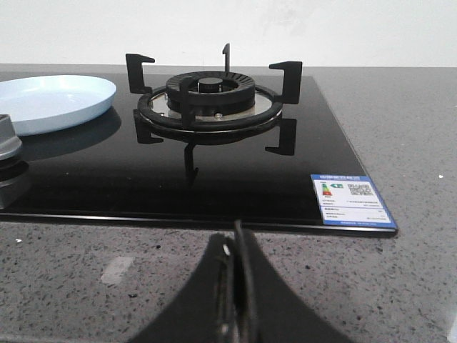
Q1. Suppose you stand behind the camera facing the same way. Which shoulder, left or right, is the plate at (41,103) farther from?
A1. right

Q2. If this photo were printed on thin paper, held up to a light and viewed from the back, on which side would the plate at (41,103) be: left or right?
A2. right

